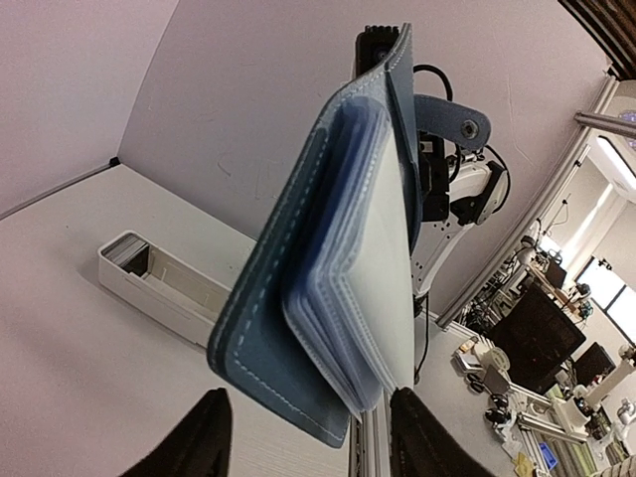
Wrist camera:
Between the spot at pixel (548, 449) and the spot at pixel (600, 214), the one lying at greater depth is the spot at pixel (600, 214).
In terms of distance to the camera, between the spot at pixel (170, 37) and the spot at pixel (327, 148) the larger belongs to the spot at pixel (170, 37).
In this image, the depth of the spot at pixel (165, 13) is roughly 64.2 cm.
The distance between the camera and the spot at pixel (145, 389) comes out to 37.8 cm.
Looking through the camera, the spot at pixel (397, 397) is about 8.9 cm away.
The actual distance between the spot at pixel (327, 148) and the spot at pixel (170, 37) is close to 85.1 cm.
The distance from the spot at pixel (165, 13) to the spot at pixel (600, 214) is 593.3 cm.
